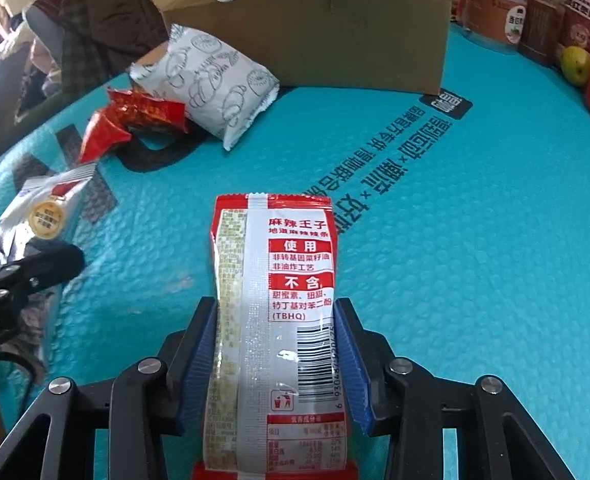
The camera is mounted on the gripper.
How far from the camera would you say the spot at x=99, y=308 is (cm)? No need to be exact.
It's about 15 cm away.
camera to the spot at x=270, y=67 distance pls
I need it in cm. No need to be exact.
Roughly 23 cm from the viewpoint.
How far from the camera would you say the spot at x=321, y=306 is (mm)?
Its depth is about 117 mm.
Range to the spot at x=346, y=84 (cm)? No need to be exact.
It's about 23 cm away.
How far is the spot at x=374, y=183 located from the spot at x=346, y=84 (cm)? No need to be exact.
I get 11 cm.
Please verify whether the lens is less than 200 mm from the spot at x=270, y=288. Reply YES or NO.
YES
